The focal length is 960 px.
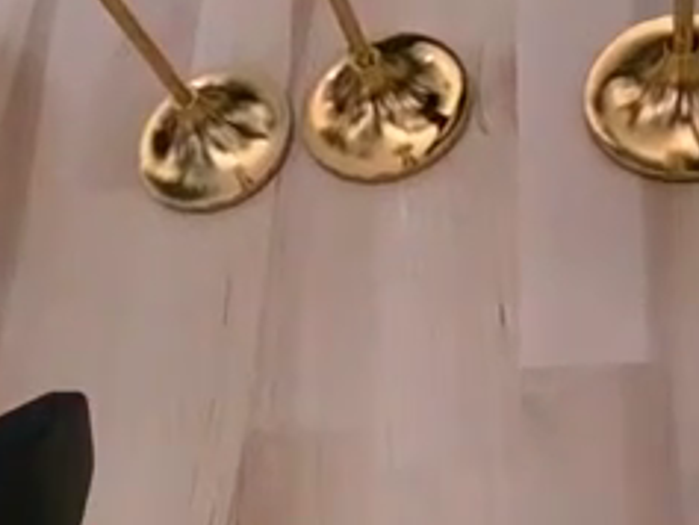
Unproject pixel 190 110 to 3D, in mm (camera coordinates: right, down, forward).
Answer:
(-62, -59, 371)

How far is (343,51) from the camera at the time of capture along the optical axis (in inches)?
15.35

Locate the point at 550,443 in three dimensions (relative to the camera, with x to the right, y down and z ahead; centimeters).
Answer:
(6.2, 5.6, 29.4)

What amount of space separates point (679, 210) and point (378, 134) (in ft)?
0.358

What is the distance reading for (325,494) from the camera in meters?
0.307

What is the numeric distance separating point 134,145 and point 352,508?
18.6cm

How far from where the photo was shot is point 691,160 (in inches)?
12.40

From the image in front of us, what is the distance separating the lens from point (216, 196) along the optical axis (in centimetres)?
36.8

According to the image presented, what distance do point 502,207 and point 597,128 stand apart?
0.042 meters

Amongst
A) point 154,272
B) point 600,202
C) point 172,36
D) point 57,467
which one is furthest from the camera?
point 172,36

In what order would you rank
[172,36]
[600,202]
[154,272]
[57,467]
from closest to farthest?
[57,467], [600,202], [154,272], [172,36]

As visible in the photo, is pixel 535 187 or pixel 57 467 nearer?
pixel 57 467

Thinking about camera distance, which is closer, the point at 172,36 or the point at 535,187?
the point at 535,187

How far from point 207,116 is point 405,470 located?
16.2 centimetres

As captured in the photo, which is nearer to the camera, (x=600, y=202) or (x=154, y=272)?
(x=600, y=202)

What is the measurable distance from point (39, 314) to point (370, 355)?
0.139m

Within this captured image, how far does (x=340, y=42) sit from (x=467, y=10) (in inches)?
2.09

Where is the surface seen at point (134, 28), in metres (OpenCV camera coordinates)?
(-0.074, -0.080, 0.327)

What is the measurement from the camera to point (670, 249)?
1.020 ft

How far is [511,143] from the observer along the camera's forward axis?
1.140ft

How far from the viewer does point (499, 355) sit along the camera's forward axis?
0.311 meters

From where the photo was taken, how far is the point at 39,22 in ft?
1.498

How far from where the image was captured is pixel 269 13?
0.413 meters
